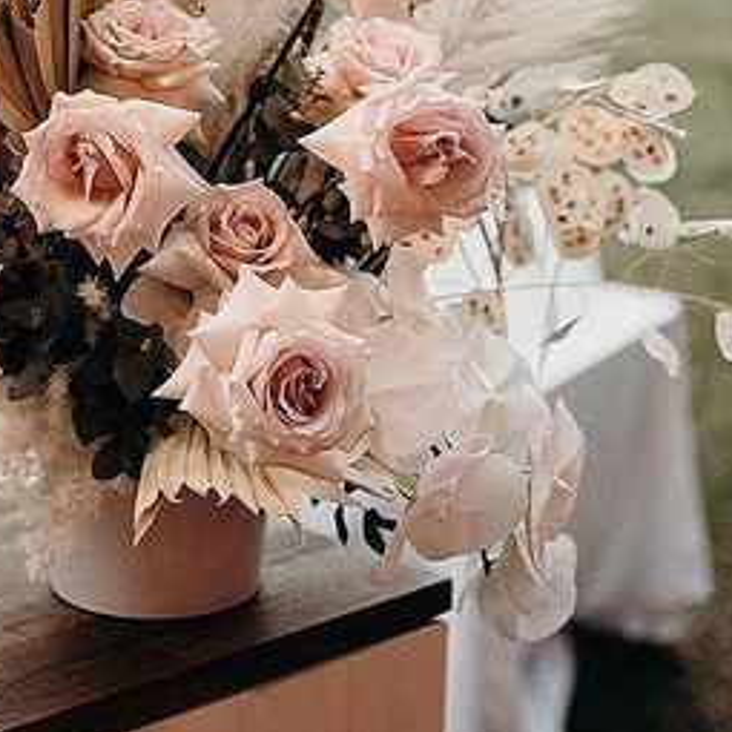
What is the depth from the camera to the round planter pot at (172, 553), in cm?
123.2
